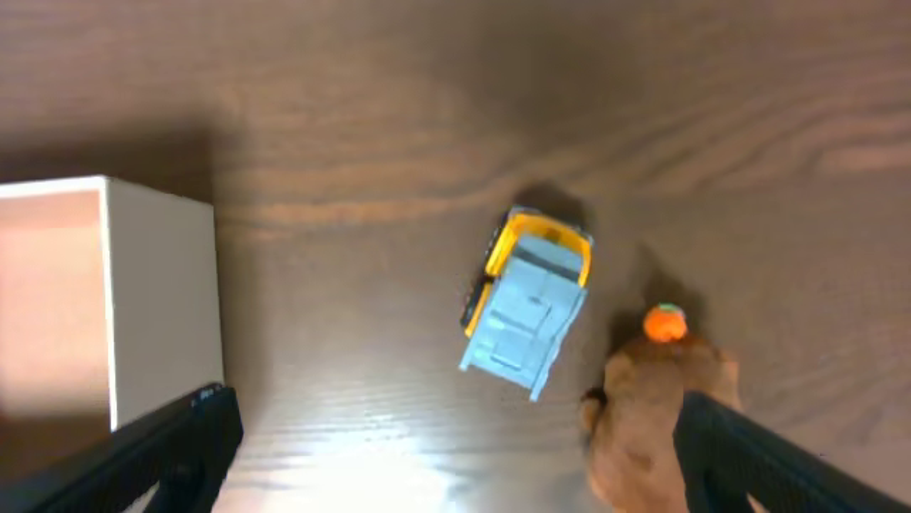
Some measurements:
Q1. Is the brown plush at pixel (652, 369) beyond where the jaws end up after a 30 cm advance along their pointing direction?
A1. No.

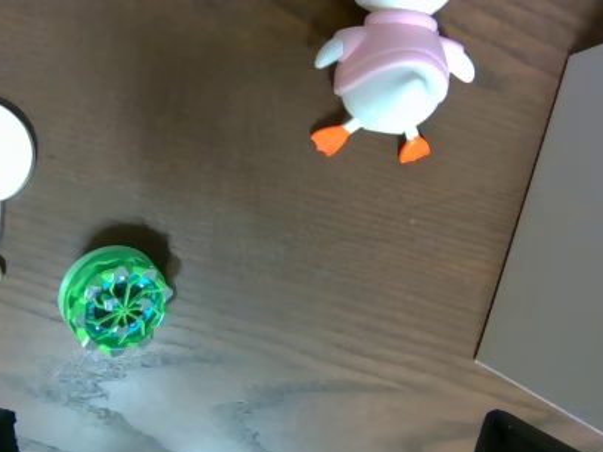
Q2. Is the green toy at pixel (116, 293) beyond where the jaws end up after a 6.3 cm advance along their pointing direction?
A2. Yes.

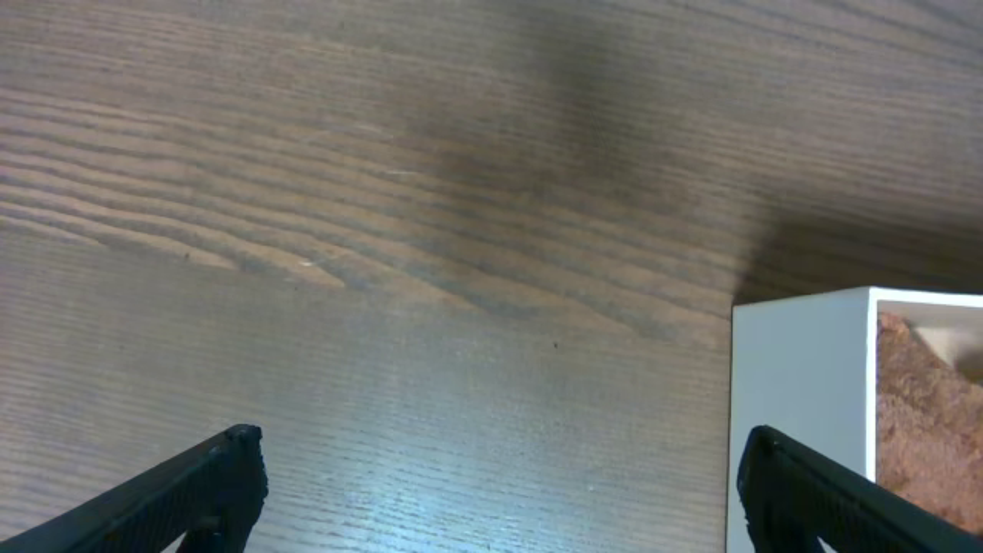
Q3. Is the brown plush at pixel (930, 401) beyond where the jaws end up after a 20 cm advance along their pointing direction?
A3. No.

